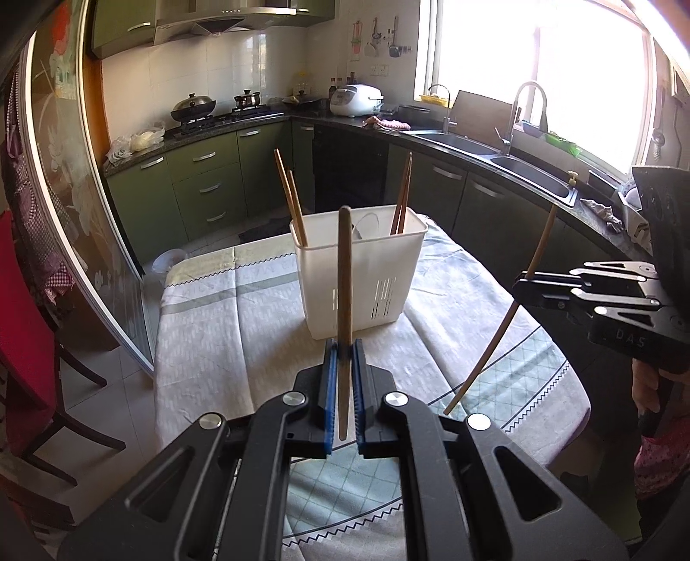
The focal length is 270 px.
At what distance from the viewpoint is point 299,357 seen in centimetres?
33.7

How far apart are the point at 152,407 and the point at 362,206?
1.47 metres

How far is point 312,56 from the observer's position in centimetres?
165.2

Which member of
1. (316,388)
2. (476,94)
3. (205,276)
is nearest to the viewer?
(316,388)

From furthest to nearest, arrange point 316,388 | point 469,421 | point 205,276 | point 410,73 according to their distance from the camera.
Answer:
point 410,73, point 205,276, point 316,388, point 469,421

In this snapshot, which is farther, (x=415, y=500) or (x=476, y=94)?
(x=476, y=94)

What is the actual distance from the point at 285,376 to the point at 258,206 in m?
1.75

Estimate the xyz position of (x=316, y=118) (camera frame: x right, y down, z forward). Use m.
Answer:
(-0.157, -0.976, 1.364)

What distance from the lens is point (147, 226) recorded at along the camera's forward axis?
1.32 meters

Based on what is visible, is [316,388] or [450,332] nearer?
[316,388]

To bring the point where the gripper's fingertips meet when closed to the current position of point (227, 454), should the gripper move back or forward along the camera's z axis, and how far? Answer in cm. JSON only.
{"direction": "back", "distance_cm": 7.2}

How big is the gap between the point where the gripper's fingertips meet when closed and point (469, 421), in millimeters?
77

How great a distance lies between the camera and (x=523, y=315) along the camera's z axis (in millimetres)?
393

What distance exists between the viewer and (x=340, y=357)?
0.399ft

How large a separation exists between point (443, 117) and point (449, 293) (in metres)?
1.36

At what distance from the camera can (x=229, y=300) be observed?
1.328 ft

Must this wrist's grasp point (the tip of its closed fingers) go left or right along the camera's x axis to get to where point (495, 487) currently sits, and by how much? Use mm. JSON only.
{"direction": "right", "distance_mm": 35}

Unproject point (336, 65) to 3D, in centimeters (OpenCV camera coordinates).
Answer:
(-4.8, -169.7, 156.6)

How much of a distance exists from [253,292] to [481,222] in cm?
84.7

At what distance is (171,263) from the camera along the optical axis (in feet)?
4.42

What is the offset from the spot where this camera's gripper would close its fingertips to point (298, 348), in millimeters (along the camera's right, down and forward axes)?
(-59, 53, 216)

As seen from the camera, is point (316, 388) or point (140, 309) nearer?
point (316, 388)

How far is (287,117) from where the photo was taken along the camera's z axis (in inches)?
59.56

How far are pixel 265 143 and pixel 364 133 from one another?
783 millimetres

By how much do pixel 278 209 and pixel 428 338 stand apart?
1827 mm

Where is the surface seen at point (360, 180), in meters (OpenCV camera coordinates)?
(0.093, -0.539, 1.324)

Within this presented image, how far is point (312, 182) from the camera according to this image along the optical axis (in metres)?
1.70
